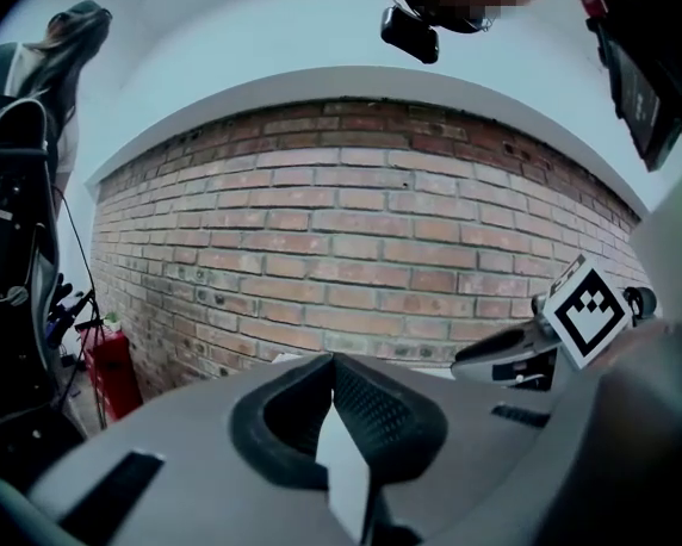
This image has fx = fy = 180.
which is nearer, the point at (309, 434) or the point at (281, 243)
the point at (309, 434)
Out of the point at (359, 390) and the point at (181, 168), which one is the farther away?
the point at (181, 168)
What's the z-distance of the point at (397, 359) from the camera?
around 40.3 cm
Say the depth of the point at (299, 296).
around 42.1 cm
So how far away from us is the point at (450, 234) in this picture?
around 38.4 cm
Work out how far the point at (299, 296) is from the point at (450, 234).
around 38.5 cm
